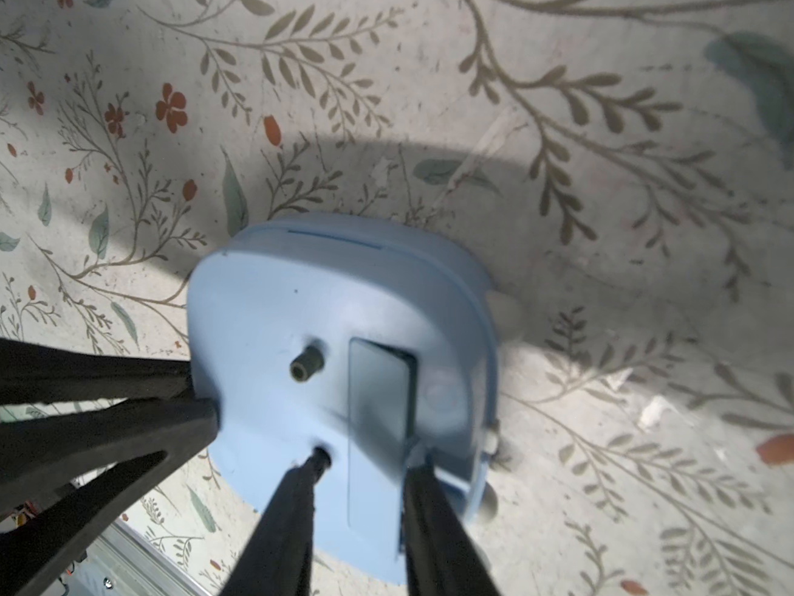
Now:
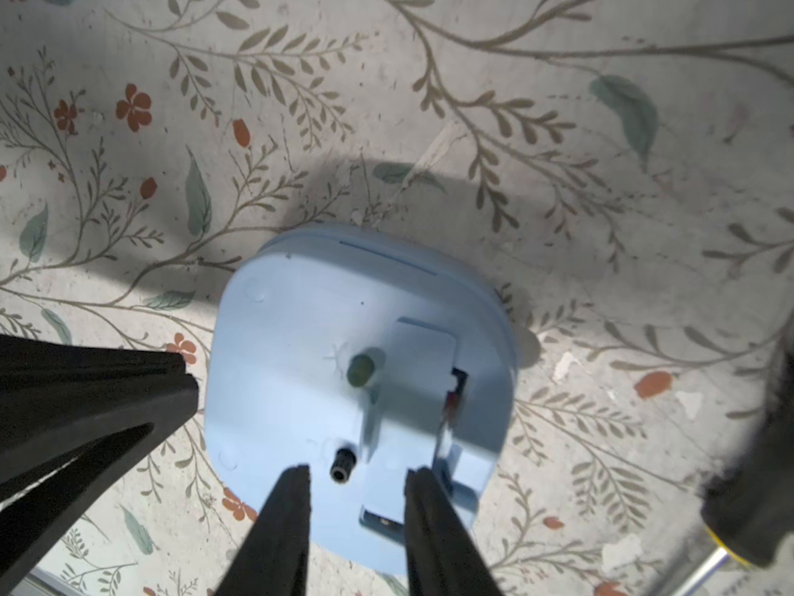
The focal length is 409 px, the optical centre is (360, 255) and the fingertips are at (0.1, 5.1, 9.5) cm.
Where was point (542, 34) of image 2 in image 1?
out of view
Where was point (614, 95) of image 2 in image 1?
[744, 61]
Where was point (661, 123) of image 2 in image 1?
out of view
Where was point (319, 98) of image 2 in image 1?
[351, 87]
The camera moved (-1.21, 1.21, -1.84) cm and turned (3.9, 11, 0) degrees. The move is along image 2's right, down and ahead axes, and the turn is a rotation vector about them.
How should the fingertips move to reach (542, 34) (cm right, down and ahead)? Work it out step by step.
Same point in image 1: out of view, so can't triangulate
Estimated depth ≈ 11.9 cm
Right of the camera ≈ 5.3 cm
Down from the camera ≈ -6.0 cm
From the fingertips = (right, down, depth) − fingertips = (5.3, -6.0, 11.9) − (0.1, 5.1, 9.5) = (5.2, -11.1, 2.4) cm
Between the fingers? no
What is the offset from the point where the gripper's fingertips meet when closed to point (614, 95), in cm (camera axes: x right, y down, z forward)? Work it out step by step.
Same point in image 1: (744, 61)
Lens distortion: small, but non-square pixels can throw off triangulation
Estimated depth ≈ 11.7 cm
Right of the camera ≈ 7.3 cm
Down from the camera ≈ -4.3 cm
From the fingertips = (right, down, depth) − fingertips = (7.3, -4.3, 11.7) − (0.1, 5.1, 9.5) = (7.2, -9.4, 2.2) cm
Between the fingers? no
